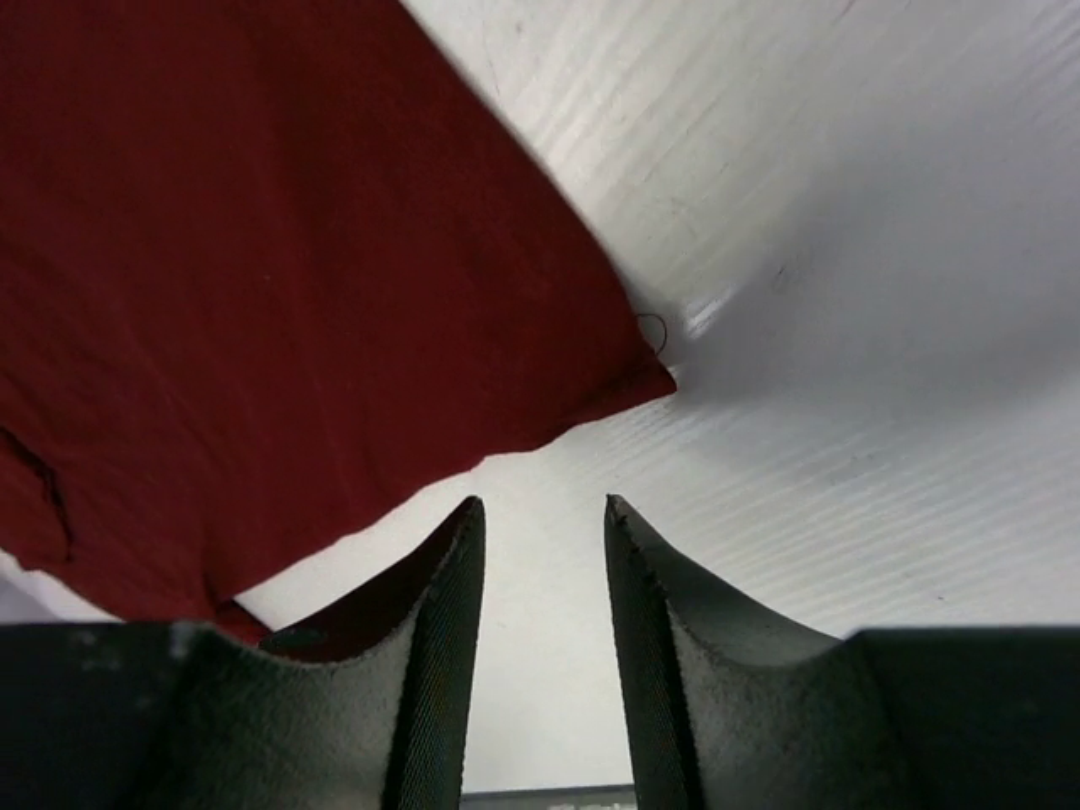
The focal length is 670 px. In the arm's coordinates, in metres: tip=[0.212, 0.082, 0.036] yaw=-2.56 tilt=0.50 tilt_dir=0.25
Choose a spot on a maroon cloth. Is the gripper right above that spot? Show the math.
Maroon cloth: at (297, 287)
Going straight down, the gripper lands at: (594, 427)
Gap right in the image ≈ -0.083 m
Gap up in the image ≈ 0.022 m
Image right, in the arm's axes = (cos(yaw), sin(yaw)) = (cos(-2.56), sin(-2.56)) = (-0.836, -0.549)
Image up, in the arm's axes = (-sin(yaw), cos(yaw)) = (0.549, -0.836)
Move = gap right × image right + gap up × image up = -0.083 × (-0.836, -0.549) + 0.022 × (0.549, -0.836) = (0.081, 0.027) m
Goal = tip + move = (0.212, 0.082) + (0.081, 0.027) = (0.293, 0.109) m
Distance to move = √(0.081² + 0.027²) = 0.085 m
Lined up (within 0.02 m)? 0.085 ≥ 0.02, so no
